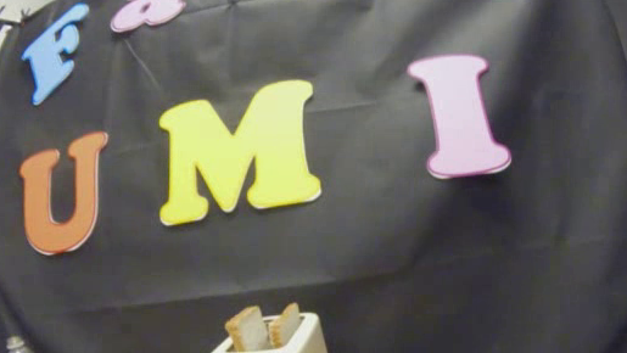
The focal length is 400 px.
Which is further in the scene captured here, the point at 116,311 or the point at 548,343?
the point at 116,311

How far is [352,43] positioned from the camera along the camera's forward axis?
32.40 inches

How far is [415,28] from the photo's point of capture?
2.604ft

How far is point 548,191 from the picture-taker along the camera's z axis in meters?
0.677

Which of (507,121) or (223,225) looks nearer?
(507,121)

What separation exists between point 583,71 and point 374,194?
564 millimetres

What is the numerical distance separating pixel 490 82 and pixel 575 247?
1.391 ft

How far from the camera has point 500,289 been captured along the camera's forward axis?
0.661 meters

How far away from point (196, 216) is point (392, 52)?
1.815ft

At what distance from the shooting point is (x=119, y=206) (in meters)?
0.816

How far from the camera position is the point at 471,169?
695 millimetres

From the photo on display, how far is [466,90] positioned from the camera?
73.0cm

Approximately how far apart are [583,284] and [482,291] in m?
0.225

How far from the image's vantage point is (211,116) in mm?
839

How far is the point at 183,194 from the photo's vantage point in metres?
0.809

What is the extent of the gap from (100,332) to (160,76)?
67.4 centimetres

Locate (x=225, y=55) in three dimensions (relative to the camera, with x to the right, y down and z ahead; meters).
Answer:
(-0.214, -0.325, 0.863)

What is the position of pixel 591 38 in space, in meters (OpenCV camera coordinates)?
(0.589, -0.420, 0.700)

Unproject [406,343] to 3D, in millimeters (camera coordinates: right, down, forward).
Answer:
(172, 364, 674)

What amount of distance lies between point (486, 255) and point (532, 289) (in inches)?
5.04
